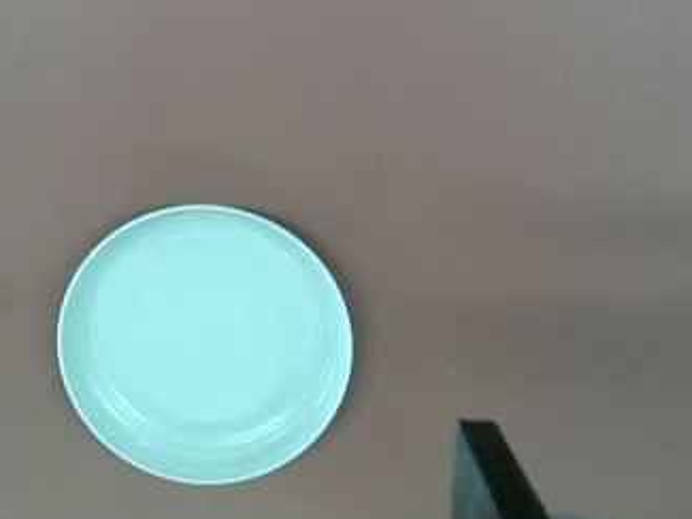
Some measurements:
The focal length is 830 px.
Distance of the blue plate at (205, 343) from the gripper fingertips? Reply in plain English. About 16.3 in from the blue plate at (205, 343).
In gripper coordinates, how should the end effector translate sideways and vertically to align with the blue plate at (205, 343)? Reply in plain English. Move 1.3 in to the left and 5.0 in down.
